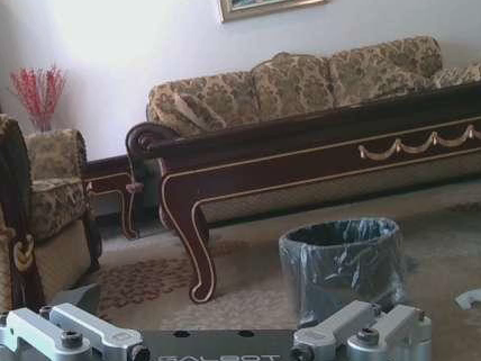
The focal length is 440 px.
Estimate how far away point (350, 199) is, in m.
2.522
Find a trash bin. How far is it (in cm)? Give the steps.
Pixel: (341, 262)
Endpoints: (288, 279), (402, 256)
Size in pixels = sqrt((402 - 288)^2 + (279 - 256)^2) = 116 px
Real size: about 20.8 cm
Distance = focal length * real size / size in pixels = 440 * 20.8 / 116 = 78.9 cm
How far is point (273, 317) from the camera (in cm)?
116.7
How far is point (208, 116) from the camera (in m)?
2.625
